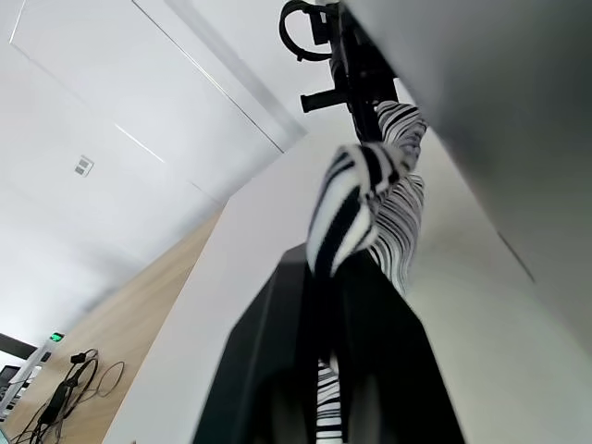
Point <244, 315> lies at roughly 0.063 meters from the camera.
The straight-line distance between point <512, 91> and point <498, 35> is 0.017 meters.
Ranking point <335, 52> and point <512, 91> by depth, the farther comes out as point <335, 52>.
